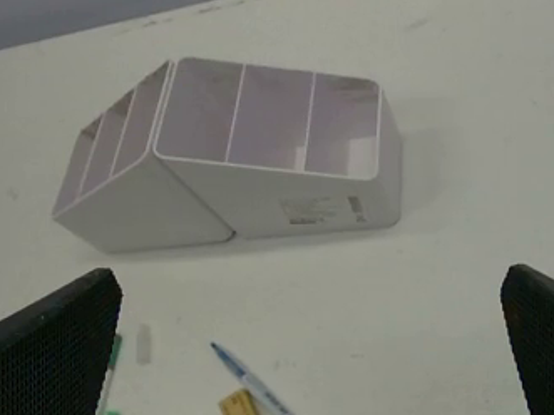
Of the point at (353, 338) and the point at (89, 318), the one nearer the lens is the point at (89, 318).
The depth of the organiser box located at (288, 203) is 50 centimetres.
When the point at (364, 35) and the point at (271, 350) are compared by distance to the camera, the closer is the point at (271, 350).
The depth at the point at (432, 300) is 48 centimetres.
The range from the camera to the point at (253, 285) is 54 centimetres.
The camera is separated from the point at (533, 91) by 53 centimetres.
The distance of the point at (432, 300) from the organiser box located at (288, 203) is about 13 centimetres.
